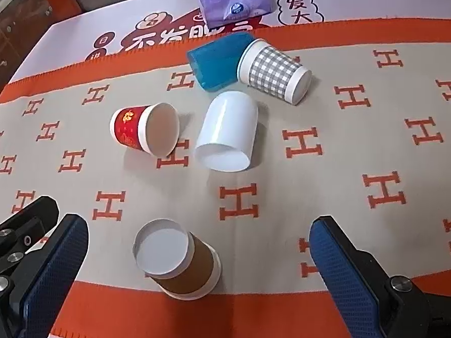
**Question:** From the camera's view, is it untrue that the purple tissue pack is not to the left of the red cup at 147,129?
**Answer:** no

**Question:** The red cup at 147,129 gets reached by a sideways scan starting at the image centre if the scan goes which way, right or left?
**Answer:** left

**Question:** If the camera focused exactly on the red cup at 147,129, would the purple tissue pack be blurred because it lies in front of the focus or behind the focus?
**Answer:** behind the focus

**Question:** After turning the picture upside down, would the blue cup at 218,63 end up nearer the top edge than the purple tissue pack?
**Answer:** yes

